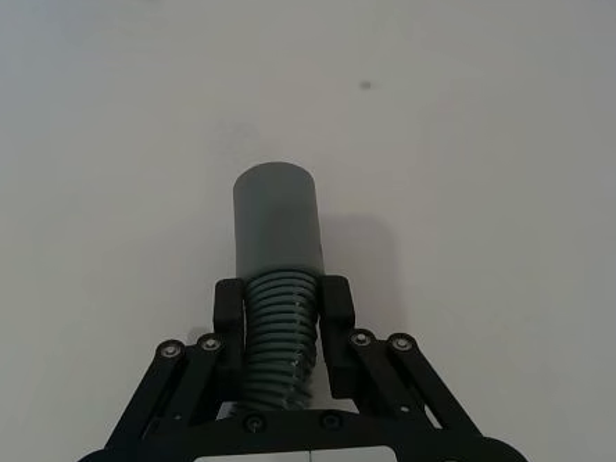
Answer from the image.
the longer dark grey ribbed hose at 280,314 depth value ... 16.5 cm
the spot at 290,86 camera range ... 25.0 cm
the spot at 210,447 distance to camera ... 11.2 cm
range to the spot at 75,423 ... 17.2 cm
